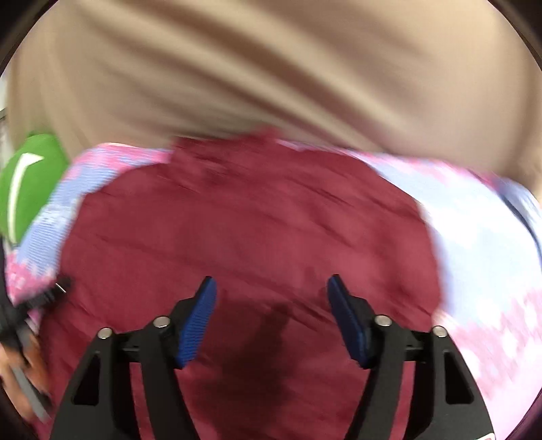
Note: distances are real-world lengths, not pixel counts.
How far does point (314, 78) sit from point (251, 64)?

Best guess: 0.09 m.

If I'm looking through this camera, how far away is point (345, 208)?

Its depth is about 0.21 m.

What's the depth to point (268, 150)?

Estimated at 0.28 m.

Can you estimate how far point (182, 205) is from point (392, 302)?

They're about 0.26 m apart.

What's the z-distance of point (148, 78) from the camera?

Maybe 0.24 m.

